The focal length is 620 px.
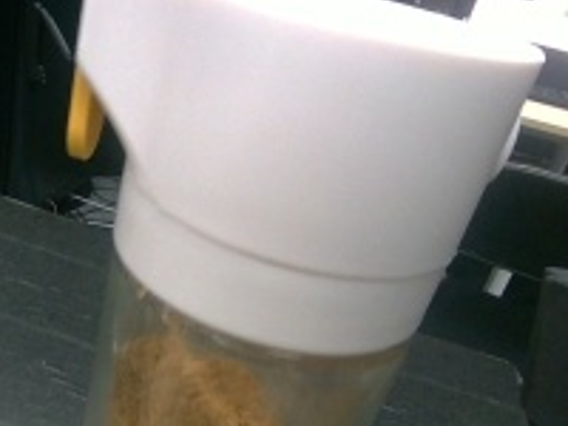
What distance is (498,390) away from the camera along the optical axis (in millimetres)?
453

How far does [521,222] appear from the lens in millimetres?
969

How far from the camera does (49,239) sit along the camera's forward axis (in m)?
0.452

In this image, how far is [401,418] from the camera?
0.390 meters

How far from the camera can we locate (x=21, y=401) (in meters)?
0.300

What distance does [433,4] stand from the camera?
5.312 ft

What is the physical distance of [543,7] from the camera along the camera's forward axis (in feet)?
5.889
